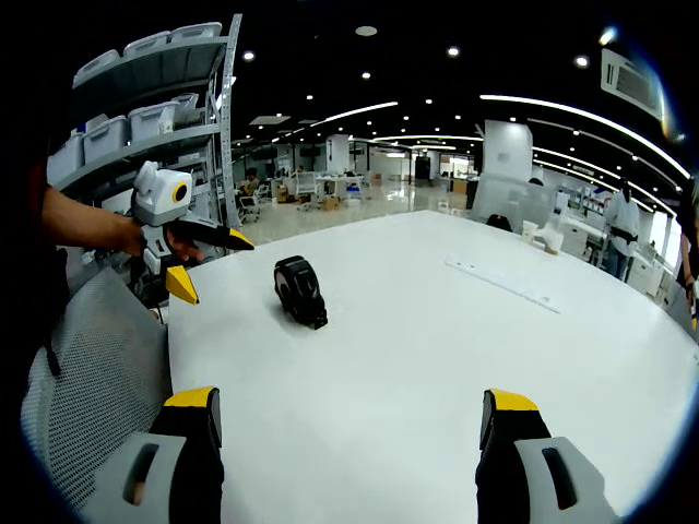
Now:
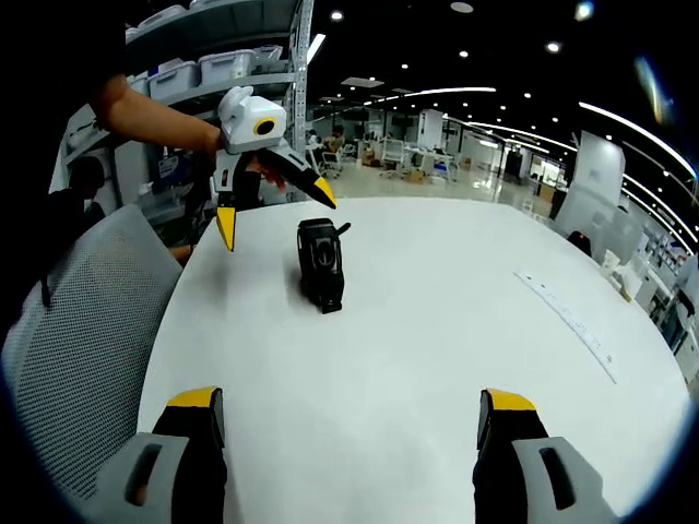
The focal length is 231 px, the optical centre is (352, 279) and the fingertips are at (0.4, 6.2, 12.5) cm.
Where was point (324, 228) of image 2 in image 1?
[301, 263]
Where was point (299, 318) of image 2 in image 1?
[297, 338]
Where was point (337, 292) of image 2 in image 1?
[322, 311]
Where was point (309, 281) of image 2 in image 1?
[298, 306]
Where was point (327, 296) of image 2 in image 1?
[315, 315]
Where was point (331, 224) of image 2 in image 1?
[302, 259]
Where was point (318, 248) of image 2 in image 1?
[302, 278]
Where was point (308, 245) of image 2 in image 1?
[292, 278]
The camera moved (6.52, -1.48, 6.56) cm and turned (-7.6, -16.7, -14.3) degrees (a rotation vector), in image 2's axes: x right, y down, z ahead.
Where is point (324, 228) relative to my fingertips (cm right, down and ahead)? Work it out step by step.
In image 1: (301, 263)
Lens distortion: small
Without the rotation = (301, 263) rotated by (7.6, 16.7, 14.3) degrees = (378, 229)
Disparity in x = 378 - 324 = 54 px
Pixels from centre = 378 - 352 = 26 px
Depth = (focal length * move right - pixels from centre * move ahead) / disparity = (231 * 6.52 - 26 * 6.56) / 54 = (1506.12 - 170.56) / 54 = 1335.56 / 54 = 24.7 cm
Right of the camera ≈ -3.1 cm
Down from the camera ≈ -5.6 cm
Offset = (right, down, depth) - fingertips = (-3.1, -5.6, 24.7) - (0.4, 6.2, 12.5) = (-3.5, -11.8, 12.2) cm
Between the fingers? no
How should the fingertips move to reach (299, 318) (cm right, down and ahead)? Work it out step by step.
In image 1: (297, 338)
Lens distortion: small
Without the rotation = (297, 338) rotated by (7.6, 16.7, 14.3) degrees = (357, 299)
Disparity in x = 357 - 299 = 58 px
Pixels from centre = 357 - 352 = 5 px
Depth = (focal length * move right - pixels from centre * move ahead) / disparity = (231 * 6.52 - 5 * 6.56) / 58 = (1506.12 - 32.8) / 58 = 1473.32 / 58 = 25.4 cm
Right of the camera ≈ -6.0 cm
Down from the camera ≈ 4.4 cm
Offset = (right, down, depth) - fingertips = (-6.0, 4.4, 25.4) - (0.4, 6.2, 12.5) = (-6.4, -1.8, 12.9) cm
Between the fingers? no
